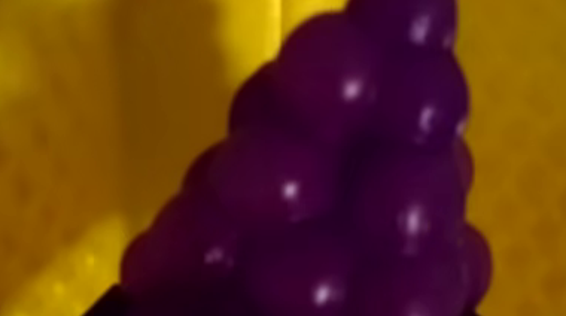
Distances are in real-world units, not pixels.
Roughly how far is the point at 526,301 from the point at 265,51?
134mm

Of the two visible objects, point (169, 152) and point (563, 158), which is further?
point (169, 152)

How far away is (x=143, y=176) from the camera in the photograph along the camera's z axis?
0.23 metres

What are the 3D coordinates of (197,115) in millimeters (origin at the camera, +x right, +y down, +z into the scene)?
(-33, -17, 224)

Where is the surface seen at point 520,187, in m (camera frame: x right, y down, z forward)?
(0.082, 0.010, 0.187)

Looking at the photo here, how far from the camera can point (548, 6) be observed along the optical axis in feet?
0.50

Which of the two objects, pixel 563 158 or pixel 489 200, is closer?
pixel 563 158

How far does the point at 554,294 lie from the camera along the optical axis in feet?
0.57

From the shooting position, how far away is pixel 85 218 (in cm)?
20.0

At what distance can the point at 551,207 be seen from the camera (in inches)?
6.81

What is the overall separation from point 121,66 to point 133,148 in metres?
0.03

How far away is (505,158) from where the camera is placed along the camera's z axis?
7.58 inches

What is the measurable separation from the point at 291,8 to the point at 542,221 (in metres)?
0.12

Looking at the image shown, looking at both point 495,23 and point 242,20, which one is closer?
point 495,23

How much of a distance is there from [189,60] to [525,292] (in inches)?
5.93

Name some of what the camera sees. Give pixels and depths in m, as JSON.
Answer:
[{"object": "yellow basket", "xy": [58, 96], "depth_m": 0.179}]

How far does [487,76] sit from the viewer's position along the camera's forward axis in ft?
0.63

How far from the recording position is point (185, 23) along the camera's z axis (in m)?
0.21
